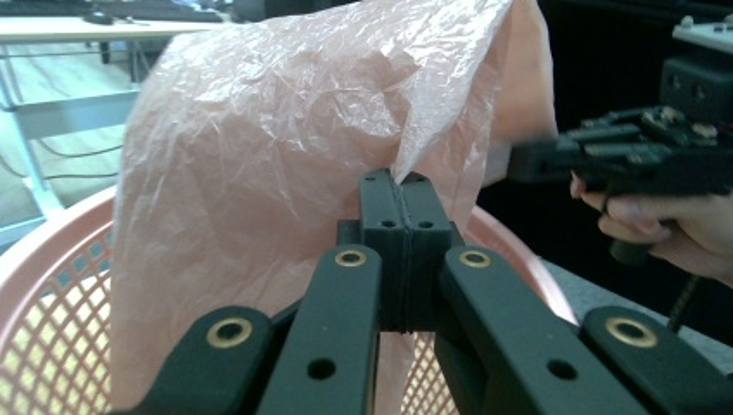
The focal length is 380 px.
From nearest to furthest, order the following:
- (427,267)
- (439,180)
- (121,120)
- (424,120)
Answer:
1. (427,267)
2. (424,120)
3. (439,180)
4. (121,120)

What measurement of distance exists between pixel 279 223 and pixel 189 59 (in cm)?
8.8

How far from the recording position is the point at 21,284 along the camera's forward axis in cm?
16.7

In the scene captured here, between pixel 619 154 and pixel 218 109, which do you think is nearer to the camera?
pixel 218 109

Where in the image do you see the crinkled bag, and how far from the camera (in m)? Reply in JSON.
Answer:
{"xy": [286, 147], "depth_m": 0.137}

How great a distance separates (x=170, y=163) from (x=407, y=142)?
8.8 cm

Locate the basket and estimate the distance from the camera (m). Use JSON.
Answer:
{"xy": [52, 286], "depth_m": 0.182}

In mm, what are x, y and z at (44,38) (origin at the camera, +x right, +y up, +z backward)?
(-961, 503, -1112)

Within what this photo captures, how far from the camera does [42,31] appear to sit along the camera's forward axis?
1.111 metres

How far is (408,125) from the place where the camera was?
126mm

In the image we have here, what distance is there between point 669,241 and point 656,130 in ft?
0.278

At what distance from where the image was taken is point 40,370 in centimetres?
16.6

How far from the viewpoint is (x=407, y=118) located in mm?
129

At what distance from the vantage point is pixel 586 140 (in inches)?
9.80

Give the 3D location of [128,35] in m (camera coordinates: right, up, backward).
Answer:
(-0.793, 0.575, -1.241)

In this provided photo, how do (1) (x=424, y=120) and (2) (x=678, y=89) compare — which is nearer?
(1) (x=424, y=120)

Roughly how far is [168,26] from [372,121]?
1.571 meters

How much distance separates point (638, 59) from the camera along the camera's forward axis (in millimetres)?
843

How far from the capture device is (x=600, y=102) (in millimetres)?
919
